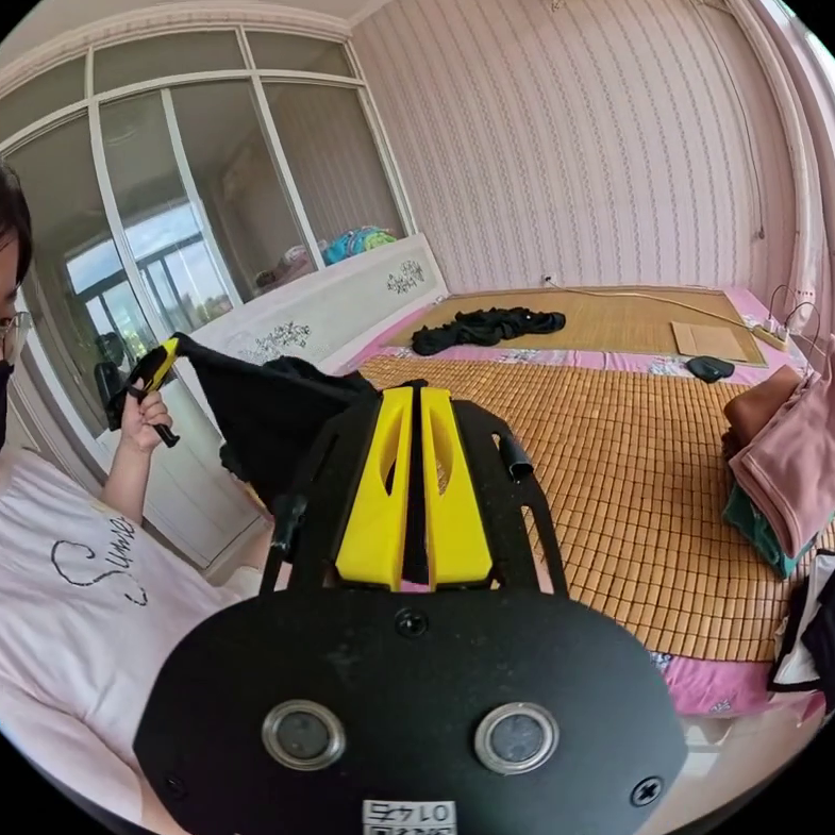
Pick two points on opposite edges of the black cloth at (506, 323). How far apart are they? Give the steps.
Real span ≈ 85.5 cm
Edge pixels: (412, 339), (562, 315)
Apparent span = √((562 - 412)² + (339 - 315)²) = 152 px
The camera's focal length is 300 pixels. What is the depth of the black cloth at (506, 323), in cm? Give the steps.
Distance from the camera = focal length × real span / apparent span = 300 × 85.5 / 152 = 168.8 cm
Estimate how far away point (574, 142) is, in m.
1.34
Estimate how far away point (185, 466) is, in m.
1.29
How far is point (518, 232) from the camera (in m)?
1.97
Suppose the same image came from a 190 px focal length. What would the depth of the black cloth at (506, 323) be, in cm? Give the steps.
Distance from the camera = focal length × real span / apparent span = 190 × 85.5 / 152 = 106.9 cm
